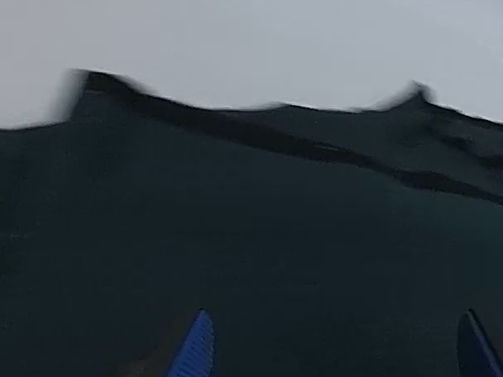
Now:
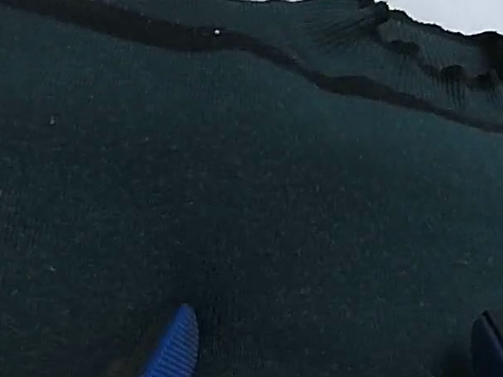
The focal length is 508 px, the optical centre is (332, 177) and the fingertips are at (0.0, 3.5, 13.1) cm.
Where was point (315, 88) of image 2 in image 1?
[394, 184]
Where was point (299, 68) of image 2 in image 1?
[382, 167]
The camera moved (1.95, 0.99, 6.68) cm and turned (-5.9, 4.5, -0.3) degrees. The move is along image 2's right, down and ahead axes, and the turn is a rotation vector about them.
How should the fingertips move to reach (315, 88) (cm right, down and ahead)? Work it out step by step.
In image 1: (394, 184)
Lens distortion: small
With the camera's turn undone = (394, 184) rotated by (5.9, -4.5, 0.3) degrees = (354, 132)
Parallax in y = 132 − 88 = 44 px
Pixels from centre = 132 − 177 = -45 px
Depth = (focal length × move down − pixels from centre × move ahead) ÷ parallax = (508 × 0.99 − (-45) × 6.68) ÷ 44 = (502.92 − (-300.6)) ÷ 44 = 803.52 ÷ 44 = 18.3 cm
Right of the camera = (x − centre x) × depth ÷ focal length = (315 − 332) × 18.3 ÷ 508 = -0.6 cm
Down from the camera = (y − centre y) × depth ÷ focal length = (88 − 177) × 18.3 ÷ 508 = -3.2 cm
Offset = (right, down, depth) − fingertips = (-0.6, -3.2, 18.3) − (0.0, 3.5, 13.1) = (-0.6, -6.7, 5.2) cm
Between the fingers? no
